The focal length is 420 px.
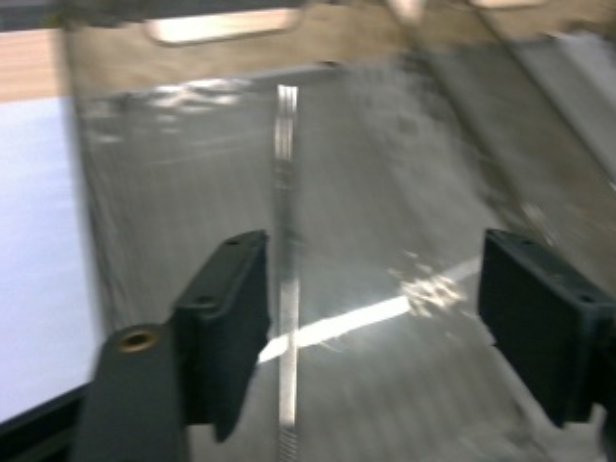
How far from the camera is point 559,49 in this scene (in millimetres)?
333

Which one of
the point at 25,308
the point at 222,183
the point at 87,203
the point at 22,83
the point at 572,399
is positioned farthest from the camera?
the point at 22,83

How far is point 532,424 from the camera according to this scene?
18.6 cm

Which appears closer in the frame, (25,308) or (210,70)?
(25,308)

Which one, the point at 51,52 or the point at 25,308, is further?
the point at 51,52

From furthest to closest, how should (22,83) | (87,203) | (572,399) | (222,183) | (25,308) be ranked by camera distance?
(22,83), (222,183), (25,308), (87,203), (572,399)

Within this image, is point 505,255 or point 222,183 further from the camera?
point 222,183

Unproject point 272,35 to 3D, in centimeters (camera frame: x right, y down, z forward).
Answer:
(-2.2, -12.2, 26.4)

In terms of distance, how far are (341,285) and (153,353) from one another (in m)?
0.153

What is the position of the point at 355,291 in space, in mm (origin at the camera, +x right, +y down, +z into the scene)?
(24, 31, 212)

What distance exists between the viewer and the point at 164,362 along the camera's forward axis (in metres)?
0.063

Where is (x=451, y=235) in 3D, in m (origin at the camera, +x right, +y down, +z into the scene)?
(0.080, 0.003, 0.226)

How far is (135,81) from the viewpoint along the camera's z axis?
261 millimetres

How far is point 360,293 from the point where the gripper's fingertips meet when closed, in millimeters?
102

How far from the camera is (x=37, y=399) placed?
17.7 centimetres

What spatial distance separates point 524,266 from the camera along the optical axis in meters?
0.081

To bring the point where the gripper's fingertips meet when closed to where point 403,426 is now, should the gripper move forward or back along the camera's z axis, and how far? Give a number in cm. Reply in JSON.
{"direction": "forward", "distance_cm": 6.9}

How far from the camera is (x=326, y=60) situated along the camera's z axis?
0.288 meters

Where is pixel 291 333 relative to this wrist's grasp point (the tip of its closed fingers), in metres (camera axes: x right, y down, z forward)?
(-0.026, 0.041, 0.086)

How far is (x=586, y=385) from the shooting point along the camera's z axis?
0.068m

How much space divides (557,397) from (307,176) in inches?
7.48

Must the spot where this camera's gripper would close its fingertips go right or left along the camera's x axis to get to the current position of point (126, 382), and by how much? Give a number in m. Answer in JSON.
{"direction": "left", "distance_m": 0.044}

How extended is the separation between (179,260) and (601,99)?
0.329 m

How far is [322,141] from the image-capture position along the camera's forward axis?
259 millimetres

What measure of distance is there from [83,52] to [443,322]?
0.223m

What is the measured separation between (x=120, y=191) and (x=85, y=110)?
0.044m

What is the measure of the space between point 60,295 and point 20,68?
167mm
